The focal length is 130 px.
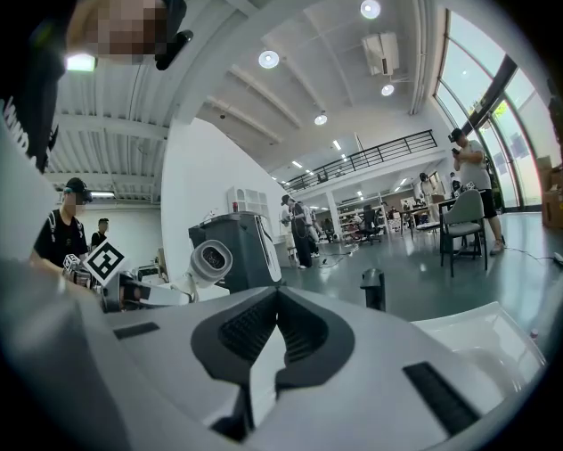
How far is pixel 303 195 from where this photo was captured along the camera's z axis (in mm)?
6251

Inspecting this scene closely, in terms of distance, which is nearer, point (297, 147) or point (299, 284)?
point (299, 284)

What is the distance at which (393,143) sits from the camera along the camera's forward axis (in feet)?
12.805

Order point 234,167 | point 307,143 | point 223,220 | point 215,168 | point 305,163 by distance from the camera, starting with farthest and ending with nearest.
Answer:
point 305,163 → point 307,143 → point 234,167 → point 215,168 → point 223,220

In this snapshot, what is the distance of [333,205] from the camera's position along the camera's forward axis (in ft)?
17.626

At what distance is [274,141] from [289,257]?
613.9 cm

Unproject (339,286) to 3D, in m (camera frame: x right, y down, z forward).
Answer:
(0.721, 0.757, 1.515)

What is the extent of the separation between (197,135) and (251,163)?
1.518 m

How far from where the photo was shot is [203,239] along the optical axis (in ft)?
4.375

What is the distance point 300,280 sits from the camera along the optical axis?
6.553 ft

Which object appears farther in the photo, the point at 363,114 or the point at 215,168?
the point at 363,114

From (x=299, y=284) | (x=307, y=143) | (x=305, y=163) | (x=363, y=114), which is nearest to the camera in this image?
(x=299, y=284)

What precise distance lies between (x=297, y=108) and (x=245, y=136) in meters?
2.758

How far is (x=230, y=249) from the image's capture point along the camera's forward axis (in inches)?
45.50

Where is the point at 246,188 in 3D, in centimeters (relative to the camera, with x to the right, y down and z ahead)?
(-75.9, -79.7, 277.9)

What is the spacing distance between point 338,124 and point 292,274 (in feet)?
21.247

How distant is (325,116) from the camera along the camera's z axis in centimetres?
397.7

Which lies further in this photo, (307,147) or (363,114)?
(307,147)

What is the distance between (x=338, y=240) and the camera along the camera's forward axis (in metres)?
5.141

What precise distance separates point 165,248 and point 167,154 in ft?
3.190

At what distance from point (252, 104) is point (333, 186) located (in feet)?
15.830

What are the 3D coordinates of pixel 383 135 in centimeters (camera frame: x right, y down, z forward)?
(421.5, -364.5, 411.1)

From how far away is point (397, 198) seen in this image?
4853mm
